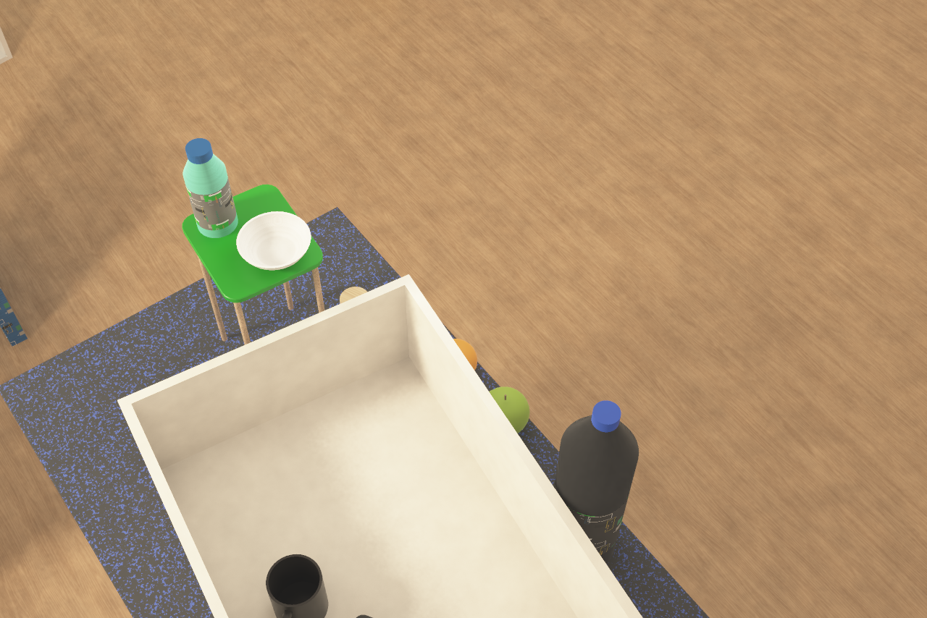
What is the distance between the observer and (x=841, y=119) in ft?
9.41

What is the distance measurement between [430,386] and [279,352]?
234 mm

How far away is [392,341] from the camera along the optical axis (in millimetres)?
1559

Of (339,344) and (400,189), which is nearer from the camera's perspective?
(339,344)

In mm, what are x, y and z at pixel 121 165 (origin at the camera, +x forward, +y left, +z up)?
(2764, 839, 353)

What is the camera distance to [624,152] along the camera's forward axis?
110.13 inches

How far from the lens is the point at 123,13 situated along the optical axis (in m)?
3.11

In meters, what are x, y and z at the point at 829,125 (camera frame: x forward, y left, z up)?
(2.857, -0.928, 0.465)

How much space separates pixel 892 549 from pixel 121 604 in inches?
57.69

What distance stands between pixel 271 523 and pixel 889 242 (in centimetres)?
176.1

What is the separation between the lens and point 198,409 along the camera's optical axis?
144.3 cm

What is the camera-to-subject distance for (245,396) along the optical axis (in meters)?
1.48

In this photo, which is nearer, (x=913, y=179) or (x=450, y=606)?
(x=450, y=606)

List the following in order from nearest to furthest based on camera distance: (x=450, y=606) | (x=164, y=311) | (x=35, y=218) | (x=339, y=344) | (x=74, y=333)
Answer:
(x=450, y=606)
(x=339, y=344)
(x=164, y=311)
(x=74, y=333)
(x=35, y=218)

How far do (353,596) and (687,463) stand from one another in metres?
1.06

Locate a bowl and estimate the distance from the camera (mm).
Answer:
[274,240], 1405 mm

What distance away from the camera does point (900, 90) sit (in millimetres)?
2936

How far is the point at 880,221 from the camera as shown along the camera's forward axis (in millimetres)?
2666
